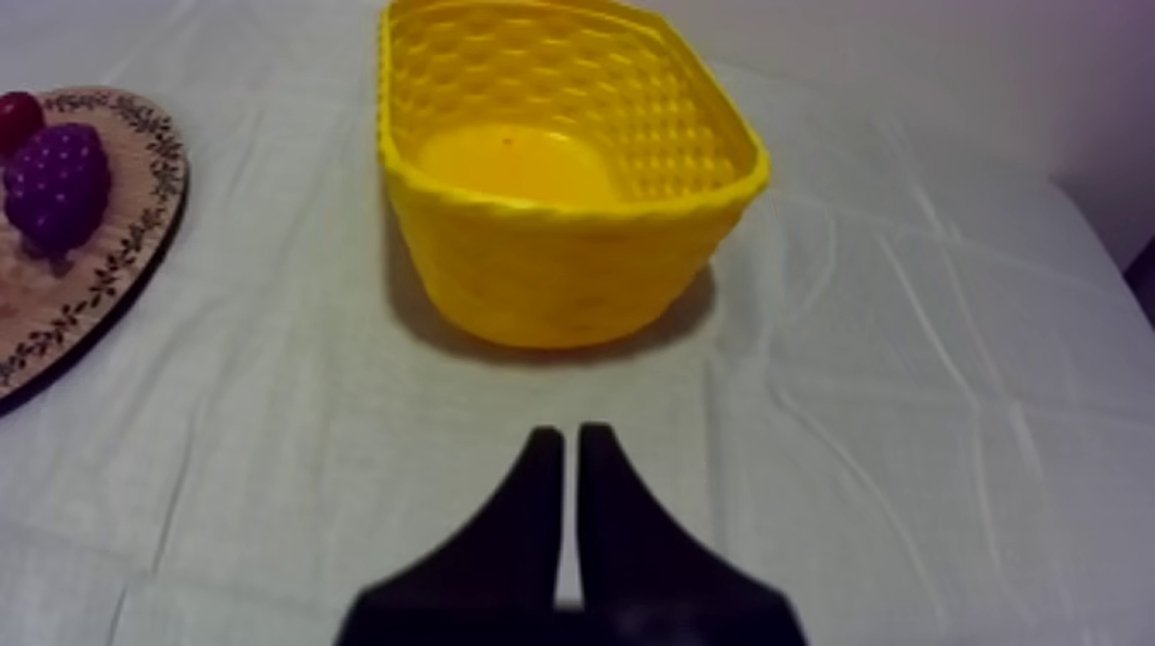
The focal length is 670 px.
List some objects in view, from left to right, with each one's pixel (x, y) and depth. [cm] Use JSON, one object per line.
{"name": "brown patterned plate", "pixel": [50, 315], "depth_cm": 25.7}
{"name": "purple toy grapes", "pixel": [57, 184], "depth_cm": 26.7}
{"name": "yellow plastic basket", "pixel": [559, 172], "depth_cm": 42.0}

